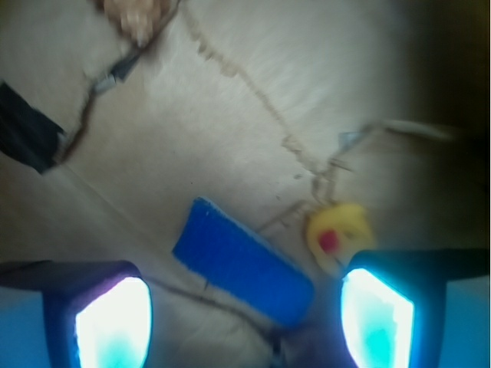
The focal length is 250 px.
Tell me how wide the blue sponge is.

It measures about 2.8 cm.

depth from camera for the blue sponge

About 11.1 cm.

